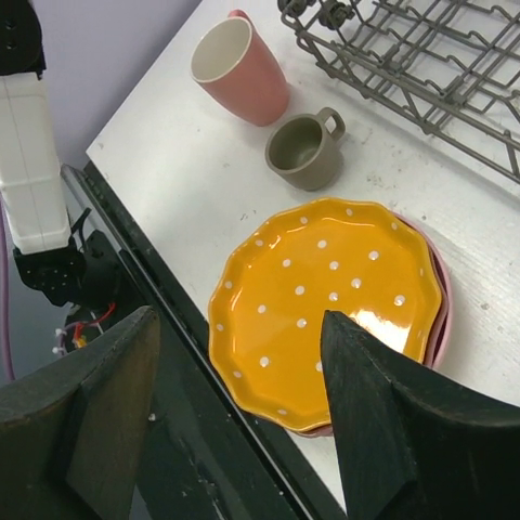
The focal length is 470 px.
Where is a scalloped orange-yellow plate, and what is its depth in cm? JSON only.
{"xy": [333, 257], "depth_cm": 40.4}
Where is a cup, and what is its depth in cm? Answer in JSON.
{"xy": [236, 70], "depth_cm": 47.2}
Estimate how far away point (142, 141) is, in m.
0.697
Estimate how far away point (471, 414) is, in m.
0.067
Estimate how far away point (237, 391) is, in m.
0.374
